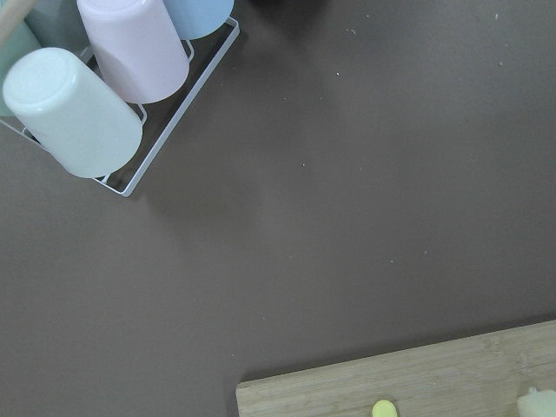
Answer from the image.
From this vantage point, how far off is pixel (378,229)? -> 414 millimetres.
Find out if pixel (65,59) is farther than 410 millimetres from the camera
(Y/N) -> N.
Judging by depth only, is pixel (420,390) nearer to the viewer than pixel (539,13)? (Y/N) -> Y.
